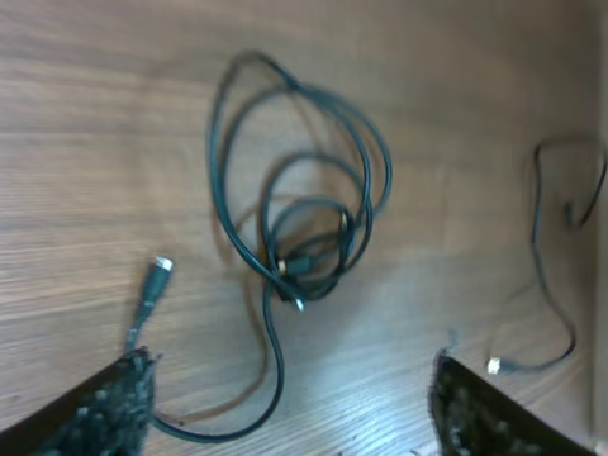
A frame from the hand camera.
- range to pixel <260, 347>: 0.34 m
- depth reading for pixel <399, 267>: 0.44 m
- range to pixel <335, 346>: 0.39 m
